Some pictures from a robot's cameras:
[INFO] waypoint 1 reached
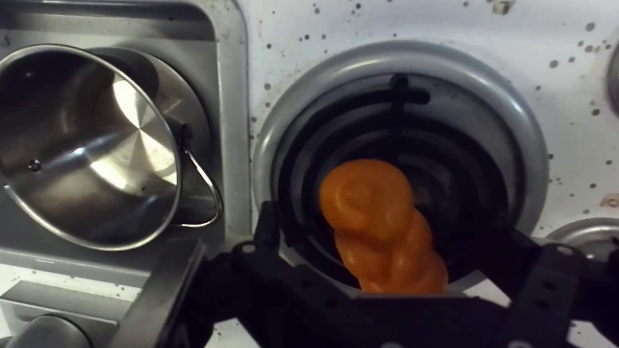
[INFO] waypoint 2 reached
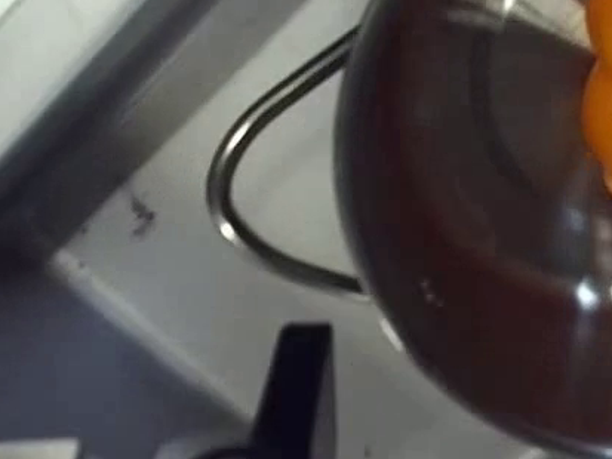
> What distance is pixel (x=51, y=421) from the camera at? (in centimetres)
26.1 cm
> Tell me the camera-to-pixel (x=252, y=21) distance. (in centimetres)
25.4 cm
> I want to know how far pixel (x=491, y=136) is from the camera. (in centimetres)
21.2 cm
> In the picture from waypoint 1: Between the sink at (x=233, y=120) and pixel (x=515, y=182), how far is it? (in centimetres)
13.6 cm
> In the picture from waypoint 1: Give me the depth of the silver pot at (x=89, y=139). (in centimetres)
26.4 cm
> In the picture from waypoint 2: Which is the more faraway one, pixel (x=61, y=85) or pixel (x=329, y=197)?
pixel (x=329, y=197)
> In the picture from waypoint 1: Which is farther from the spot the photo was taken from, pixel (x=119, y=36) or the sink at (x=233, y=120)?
pixel (x=119, y=36)
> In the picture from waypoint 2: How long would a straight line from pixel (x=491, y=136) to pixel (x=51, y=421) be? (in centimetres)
12.4 cm
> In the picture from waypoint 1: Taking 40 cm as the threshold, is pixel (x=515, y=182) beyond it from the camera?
nope
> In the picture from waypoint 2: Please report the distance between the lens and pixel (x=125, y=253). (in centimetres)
28.6 cm
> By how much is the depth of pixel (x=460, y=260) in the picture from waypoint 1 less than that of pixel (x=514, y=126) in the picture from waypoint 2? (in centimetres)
4.0 cm
